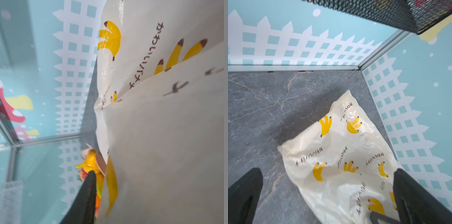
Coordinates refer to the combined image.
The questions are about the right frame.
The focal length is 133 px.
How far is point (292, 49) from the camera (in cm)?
43.2
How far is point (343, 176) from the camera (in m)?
0.34
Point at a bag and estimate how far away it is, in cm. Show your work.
Position in the image: (339, 150)
Edges: (306, 203), (388, 145)
Size in pixels = sqrt((388 - 306)^2 + (203 - 145)^2) = 100 px
Actual size: about 27.7 cm
Distance = focal length * actual size / size in pixels = 133 * 27.7 / 100 = 36.8 cm
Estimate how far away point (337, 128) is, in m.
0.41
